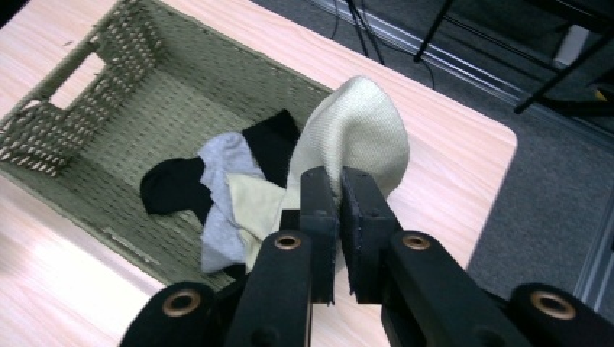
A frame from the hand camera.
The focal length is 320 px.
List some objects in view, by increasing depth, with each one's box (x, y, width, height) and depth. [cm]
cream sock: [229, 77, 181, 190]; 13.6 cm
black sock: [140, 158, 73, 66]; 41.8 cm
black sock: [242, 110, 58, 78]; 44.3 cm
green woven basket: [0, 0, 330, 288]; 47.3 cm

